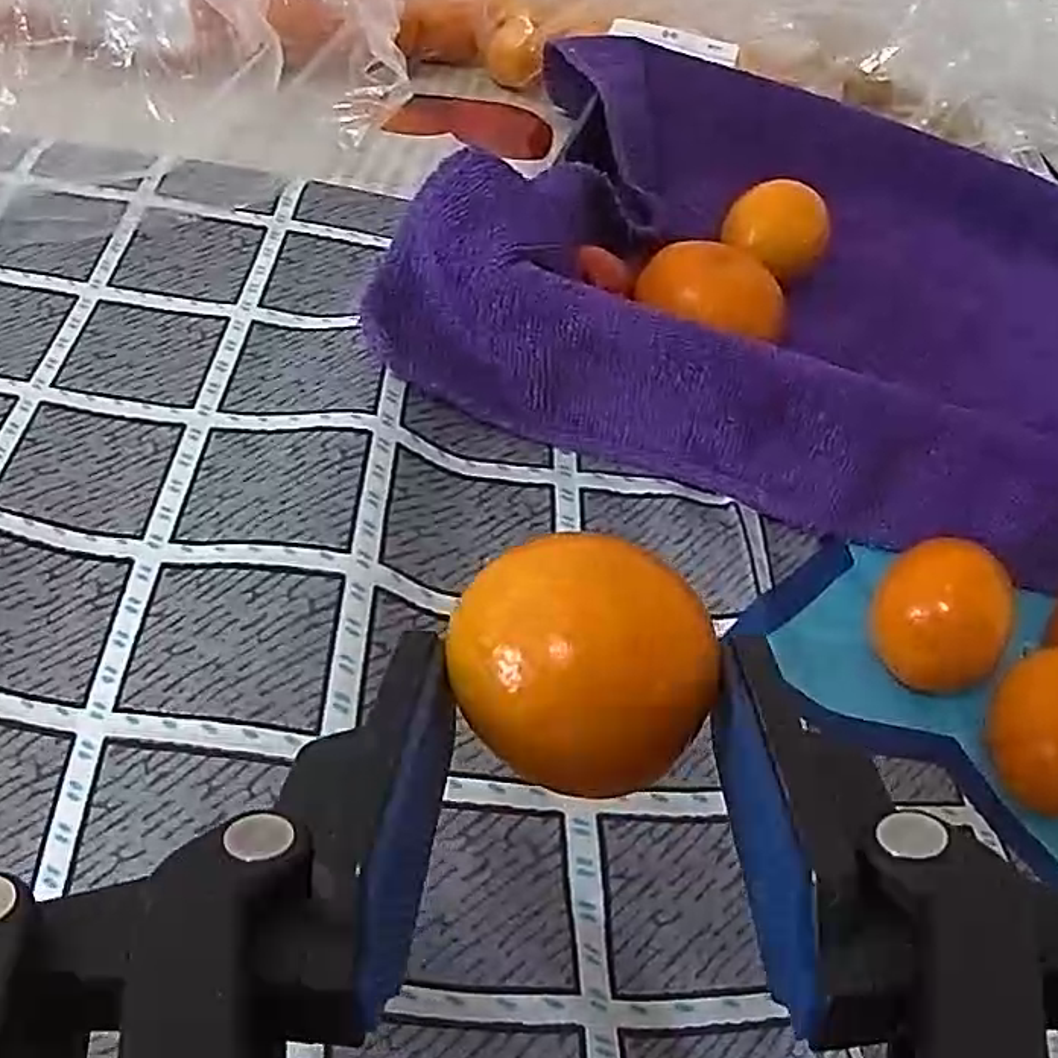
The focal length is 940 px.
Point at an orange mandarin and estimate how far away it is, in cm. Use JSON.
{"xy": [582, 660], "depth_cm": 10.3}
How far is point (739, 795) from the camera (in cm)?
9.9
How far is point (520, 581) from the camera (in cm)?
10.9
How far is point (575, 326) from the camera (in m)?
0.198
